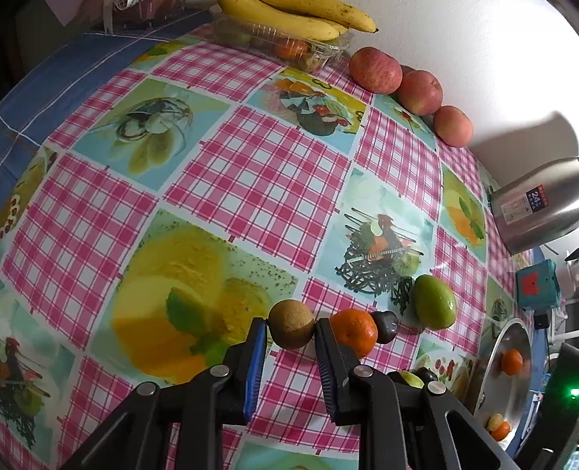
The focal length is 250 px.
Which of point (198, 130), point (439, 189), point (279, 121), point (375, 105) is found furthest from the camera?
point (375, 105)

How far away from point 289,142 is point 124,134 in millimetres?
154

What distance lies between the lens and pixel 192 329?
5.56 inches

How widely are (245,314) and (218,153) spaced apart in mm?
130

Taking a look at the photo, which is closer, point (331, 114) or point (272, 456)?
point (272, 456)

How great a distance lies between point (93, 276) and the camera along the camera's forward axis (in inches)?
5.06

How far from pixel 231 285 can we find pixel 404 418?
0.429ft

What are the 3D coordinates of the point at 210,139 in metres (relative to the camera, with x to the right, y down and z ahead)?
(-0.068, -0.084, 0.193)

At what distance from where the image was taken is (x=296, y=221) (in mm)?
191

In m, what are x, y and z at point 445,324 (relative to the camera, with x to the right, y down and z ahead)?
(0.135, 0.073, 0.170)

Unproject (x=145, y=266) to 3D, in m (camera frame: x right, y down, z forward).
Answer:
(-0.098, 0.019, 0.145)

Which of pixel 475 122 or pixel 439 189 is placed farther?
pixel 475 122

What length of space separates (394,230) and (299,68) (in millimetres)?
239

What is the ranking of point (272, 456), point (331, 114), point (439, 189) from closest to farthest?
point (272, 456)
point (331, 114)
point (439, 189)

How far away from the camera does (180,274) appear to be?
0.495 ft

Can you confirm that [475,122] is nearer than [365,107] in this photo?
No

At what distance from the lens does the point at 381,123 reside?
0.906ft

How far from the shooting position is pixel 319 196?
206 mm

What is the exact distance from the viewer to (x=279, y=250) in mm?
178

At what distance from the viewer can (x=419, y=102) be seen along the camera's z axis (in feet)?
0.981

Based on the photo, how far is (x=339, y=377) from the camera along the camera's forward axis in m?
0.071

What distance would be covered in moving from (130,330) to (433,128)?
475mm

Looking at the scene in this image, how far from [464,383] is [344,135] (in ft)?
1.034
